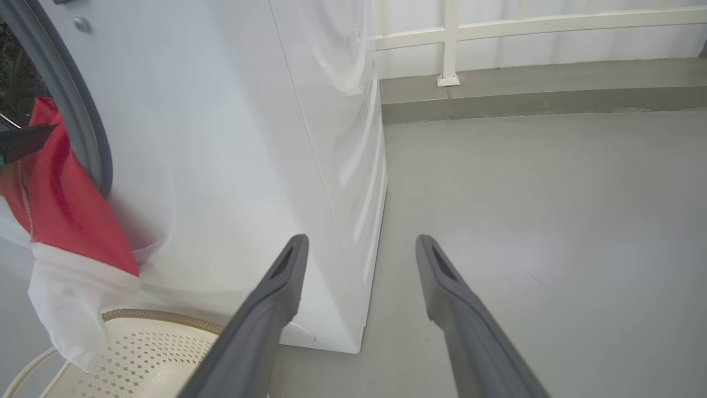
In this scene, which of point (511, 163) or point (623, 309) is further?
point (511, 163)

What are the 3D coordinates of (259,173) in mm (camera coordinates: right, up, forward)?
(-59, 16, 169)

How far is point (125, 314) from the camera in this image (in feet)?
1.185

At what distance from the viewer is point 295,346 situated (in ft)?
1.410

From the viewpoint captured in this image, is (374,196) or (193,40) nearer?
(193,40)

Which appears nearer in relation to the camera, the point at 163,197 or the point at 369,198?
the point at 163,197

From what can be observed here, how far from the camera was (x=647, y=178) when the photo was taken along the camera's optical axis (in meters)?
0.567

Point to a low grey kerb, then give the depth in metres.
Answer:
[541, 94], 0.785 metres

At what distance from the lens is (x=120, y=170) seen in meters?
0.221

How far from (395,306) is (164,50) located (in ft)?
1.473

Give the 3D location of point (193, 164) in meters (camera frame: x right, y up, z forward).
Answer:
(-0.103, 0.022, 0.173)

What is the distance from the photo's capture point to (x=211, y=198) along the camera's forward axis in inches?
7.59

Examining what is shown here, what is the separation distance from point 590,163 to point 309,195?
29.47 inches

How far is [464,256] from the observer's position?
0.506 metres

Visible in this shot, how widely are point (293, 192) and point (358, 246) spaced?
206 mm

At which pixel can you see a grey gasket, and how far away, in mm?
[83, 110], 183 mm

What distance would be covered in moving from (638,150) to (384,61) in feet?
2.511

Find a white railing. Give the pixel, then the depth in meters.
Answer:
[450, 41], 0.826 meters

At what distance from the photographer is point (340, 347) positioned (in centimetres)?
37.1

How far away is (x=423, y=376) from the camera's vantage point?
37.1cm
